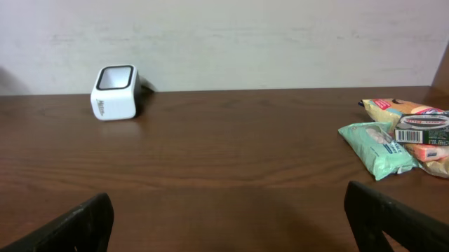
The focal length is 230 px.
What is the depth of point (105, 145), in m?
0.412
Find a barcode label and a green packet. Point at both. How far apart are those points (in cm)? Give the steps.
Barcode label: pixel (405, 136), depth ≈ 32.8 cm
Green packet: pixel (386, 157), depth ≈ 32.1 cm
Offset in the image plane ≈ 4.5 cm
Depth offset = 32.8 − 32.1 = 0.7 cm
Straight-line distance = √(offset in the image plane² + depth offset²) = √(4.5² + 0.7²) = 4.6 cm
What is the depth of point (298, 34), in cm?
53.2
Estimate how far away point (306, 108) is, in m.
0.512
